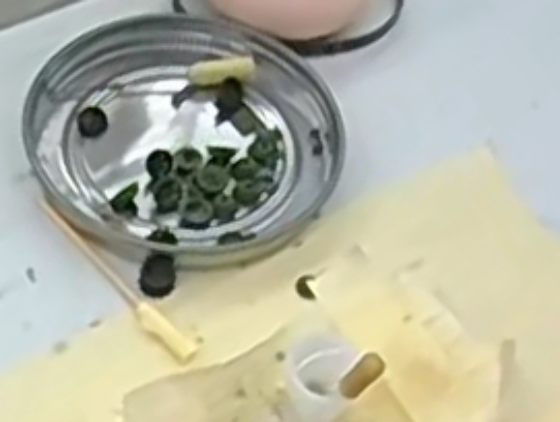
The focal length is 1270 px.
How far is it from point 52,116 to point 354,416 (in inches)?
5.01

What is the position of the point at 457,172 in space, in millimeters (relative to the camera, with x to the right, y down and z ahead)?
(46, -10, 336)

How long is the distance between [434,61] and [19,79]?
0.12m

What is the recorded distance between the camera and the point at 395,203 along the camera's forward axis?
325 mm

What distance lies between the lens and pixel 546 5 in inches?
15.03

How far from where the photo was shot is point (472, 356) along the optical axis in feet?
0.85

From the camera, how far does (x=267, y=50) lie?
1.133ft

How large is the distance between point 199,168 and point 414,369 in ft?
0.29

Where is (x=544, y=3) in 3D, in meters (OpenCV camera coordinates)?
(0.077, -0.061, 0.382)

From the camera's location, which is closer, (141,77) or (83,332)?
(83,332)

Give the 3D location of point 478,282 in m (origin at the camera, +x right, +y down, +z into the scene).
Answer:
(0.048, 0.017, 0.313)

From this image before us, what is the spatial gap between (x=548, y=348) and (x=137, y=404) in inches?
4.52

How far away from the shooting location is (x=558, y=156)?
0.35 metres

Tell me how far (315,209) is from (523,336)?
5.9cm

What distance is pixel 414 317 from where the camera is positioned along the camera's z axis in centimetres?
26.4

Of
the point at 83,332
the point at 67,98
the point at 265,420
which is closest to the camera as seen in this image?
the point at 265,420

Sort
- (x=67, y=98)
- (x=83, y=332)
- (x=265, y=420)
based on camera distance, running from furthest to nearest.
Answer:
1. (x=67, y=98)
2. (x=83, y=332)
3. (x=265, y=420)

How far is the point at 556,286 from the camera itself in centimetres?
31.7

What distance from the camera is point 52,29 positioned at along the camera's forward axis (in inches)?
13.54

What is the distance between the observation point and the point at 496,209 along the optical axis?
12.93 inches

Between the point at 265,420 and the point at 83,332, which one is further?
the point at 83,332

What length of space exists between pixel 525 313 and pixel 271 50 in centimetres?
9.8
